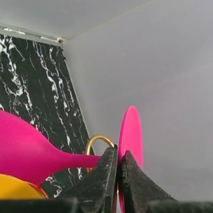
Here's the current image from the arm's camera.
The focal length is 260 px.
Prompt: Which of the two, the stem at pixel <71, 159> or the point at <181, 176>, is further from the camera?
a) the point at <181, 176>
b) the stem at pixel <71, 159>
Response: a)

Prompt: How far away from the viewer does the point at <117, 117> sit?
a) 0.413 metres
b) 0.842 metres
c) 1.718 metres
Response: b)

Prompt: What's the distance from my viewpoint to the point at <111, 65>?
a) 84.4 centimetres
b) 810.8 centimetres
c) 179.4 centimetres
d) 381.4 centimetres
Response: a)

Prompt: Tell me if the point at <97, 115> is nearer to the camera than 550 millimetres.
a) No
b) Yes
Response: a)

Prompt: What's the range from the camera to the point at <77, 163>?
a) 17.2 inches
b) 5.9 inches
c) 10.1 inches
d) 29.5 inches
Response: b)

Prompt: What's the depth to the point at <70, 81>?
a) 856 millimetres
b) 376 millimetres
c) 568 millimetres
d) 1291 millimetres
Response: a)

